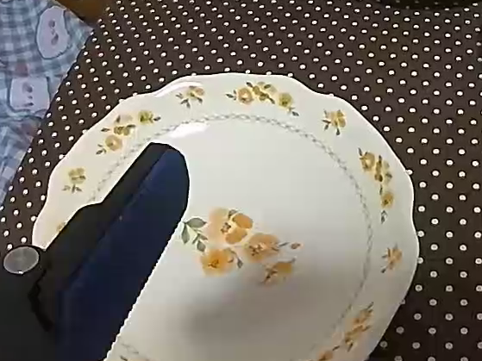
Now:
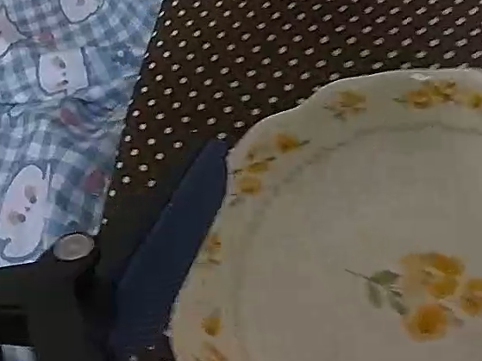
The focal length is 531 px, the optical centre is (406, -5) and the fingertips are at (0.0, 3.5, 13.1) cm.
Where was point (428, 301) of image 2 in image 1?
[222, 244]
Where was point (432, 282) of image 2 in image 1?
[228, 231]
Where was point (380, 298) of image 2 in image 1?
[188, 237]
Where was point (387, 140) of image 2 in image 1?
[216, 124]
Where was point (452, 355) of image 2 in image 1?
[231, 289]
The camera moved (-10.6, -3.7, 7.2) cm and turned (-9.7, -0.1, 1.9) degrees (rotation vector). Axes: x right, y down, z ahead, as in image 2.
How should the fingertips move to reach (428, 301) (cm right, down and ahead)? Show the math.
Match in image 1: (222, 244)
Lens distortion: too large to triangulate
Depth by eye ≈ 20.2 cm
Right of the camera ≈ 1.0 cm
Down from the camera ≈ 13.2 cm
From the fingertips = (right, down, depth) - fingertips = (1.0, 13.2, 20.2) - (0.0, 3.5, 13.1) = (1.0, 9.7, 7.1) cm
Is that point where the fingertips would close? no
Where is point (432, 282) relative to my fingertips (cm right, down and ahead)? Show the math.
Match in image 1: (228, 231)
Lens distortion: too large to triangulate
Depth by eye ≈ 20.8 cm
Right of the camera ≈ 1.1 cm
Down from the camera ≈ 12.6 cm
From the fingertips = (right, down, depth) - fingertips = (1.1, 12.6, 20.8) - (0.0, 3.5, 13.1) = (1.1, 9.1, 7.7) cm
Is that point where the fingertips would close? no
